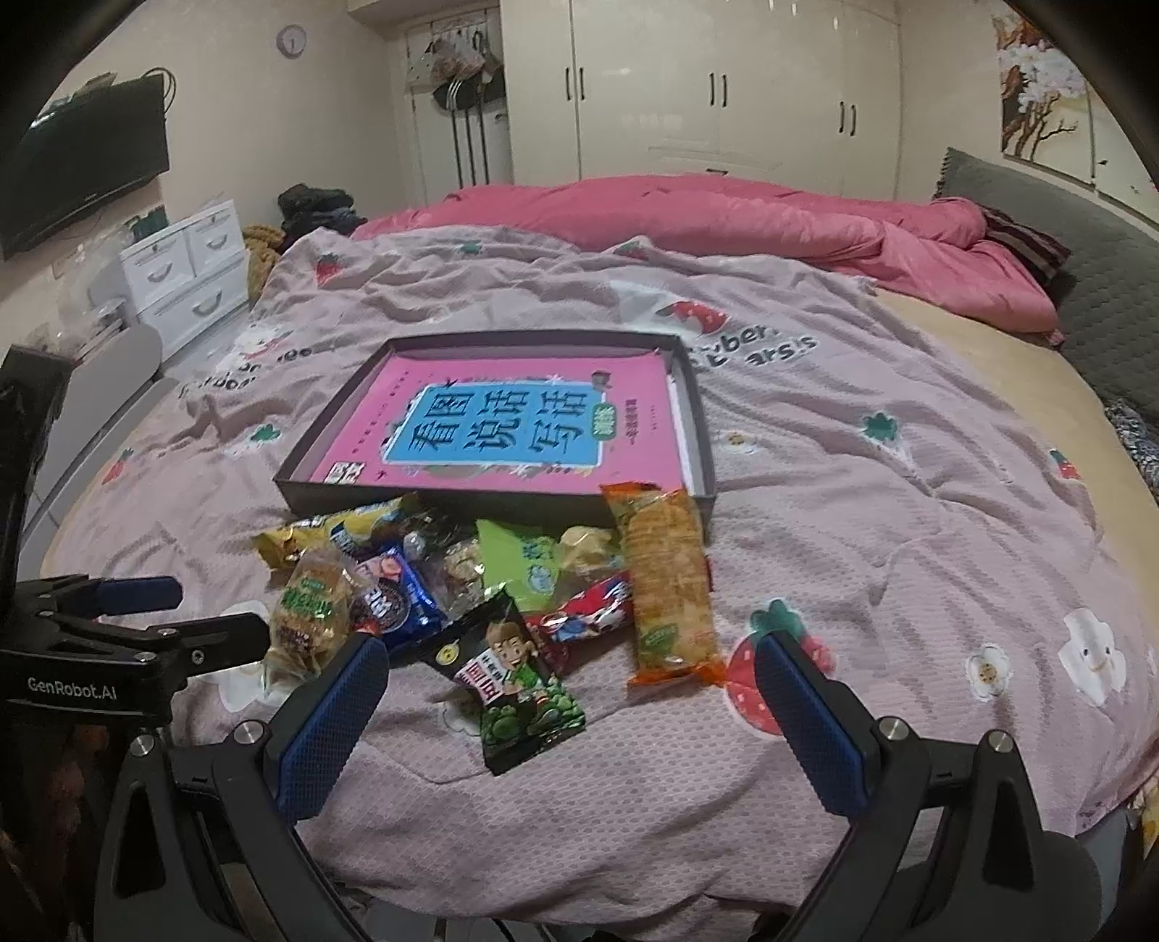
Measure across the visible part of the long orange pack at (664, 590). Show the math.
Real size ≈ 9.3 cm
Edge pixels: (649, 483), (677, 677)
Size in the image = √((677 − 649)² + (677 − 483)²) = 196 px
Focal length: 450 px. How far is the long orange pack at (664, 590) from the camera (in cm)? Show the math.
Distance = focal length × real size / size in the image = 450 × 9.3 / 196 = 21.4 cm
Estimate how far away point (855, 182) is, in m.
1.767
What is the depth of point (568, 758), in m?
0.175
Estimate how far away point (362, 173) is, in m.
2.059
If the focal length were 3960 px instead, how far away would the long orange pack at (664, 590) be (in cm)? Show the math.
Distance = focal length × real size / size in the image = 3960 × 9.3 / 196 = 187.9 cm
